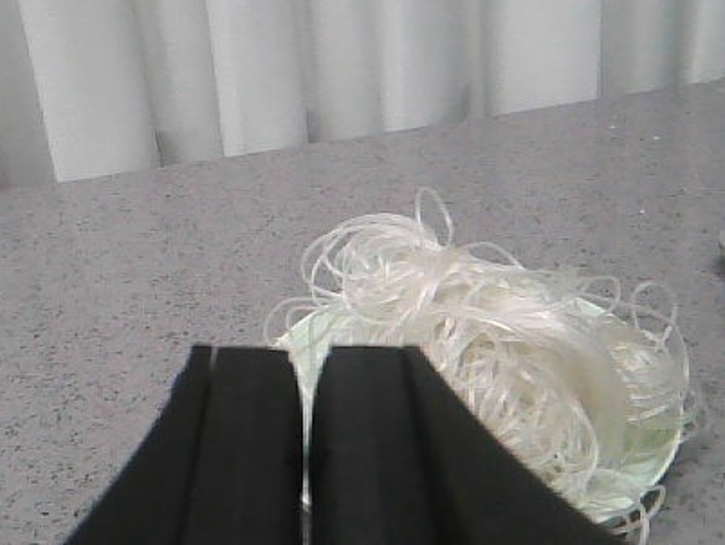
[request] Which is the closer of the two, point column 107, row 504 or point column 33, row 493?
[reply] point column 107, row 504
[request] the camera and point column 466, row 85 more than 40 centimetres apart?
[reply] yep
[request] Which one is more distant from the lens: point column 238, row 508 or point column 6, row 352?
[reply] point column 6, row 352
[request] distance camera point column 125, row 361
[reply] roughly 47.3 centimetres
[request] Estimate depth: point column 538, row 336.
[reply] roughly 33.1 centimetres
